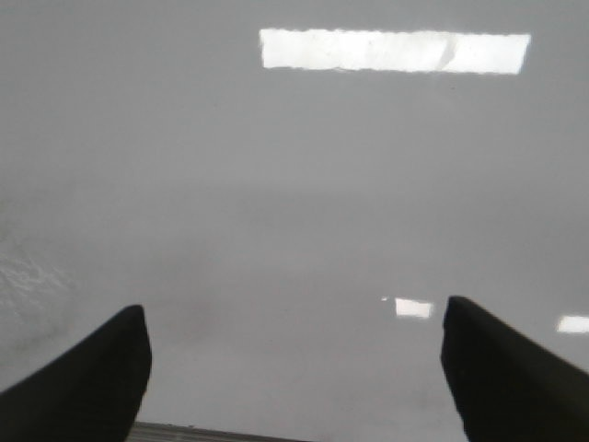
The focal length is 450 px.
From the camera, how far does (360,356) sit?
0.279 m

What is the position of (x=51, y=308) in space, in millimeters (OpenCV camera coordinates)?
(-161, 63, 296)

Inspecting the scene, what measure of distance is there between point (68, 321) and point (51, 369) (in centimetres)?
24.0

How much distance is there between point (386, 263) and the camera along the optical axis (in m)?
0.283

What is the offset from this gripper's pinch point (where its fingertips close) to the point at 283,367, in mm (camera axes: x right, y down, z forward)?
(-10, 66, 165)

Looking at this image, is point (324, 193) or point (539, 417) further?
point (324, 193)

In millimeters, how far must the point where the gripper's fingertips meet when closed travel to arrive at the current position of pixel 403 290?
177

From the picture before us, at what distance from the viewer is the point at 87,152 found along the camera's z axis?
30.4 centimetres

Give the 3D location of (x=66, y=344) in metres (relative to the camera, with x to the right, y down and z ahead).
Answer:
(-0.150, 0.086, 0.294)

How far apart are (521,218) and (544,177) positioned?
1.16 inches

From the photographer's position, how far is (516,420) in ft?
0.275

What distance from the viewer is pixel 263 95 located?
0.982 feet

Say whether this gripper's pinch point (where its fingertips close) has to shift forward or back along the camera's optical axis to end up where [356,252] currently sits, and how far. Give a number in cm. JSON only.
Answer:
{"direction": "forward", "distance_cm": 16.8}

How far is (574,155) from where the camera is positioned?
0.922ft

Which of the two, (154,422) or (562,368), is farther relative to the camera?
(154,422)

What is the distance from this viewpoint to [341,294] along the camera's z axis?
0.283 metres

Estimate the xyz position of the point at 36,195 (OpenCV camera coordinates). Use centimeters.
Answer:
(-17.5, -1.1, 30.4)

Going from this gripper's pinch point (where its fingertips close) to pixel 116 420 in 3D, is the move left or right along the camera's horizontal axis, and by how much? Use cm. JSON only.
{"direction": "left", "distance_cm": 3.9}

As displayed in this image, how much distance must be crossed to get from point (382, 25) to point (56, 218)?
0.821ft

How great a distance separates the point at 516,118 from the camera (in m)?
0.286

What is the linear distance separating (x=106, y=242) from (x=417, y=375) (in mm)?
215

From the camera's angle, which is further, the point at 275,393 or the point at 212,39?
the point at 212,39

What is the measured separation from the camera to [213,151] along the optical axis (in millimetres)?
298

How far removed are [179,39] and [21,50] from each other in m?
0.111

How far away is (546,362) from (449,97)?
9.28 inches

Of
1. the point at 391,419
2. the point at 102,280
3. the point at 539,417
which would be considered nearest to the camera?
the point at 539,417

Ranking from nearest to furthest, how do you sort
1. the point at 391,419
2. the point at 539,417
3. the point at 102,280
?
the point at 539,417 → the point at 391,419 → the point at 102,280
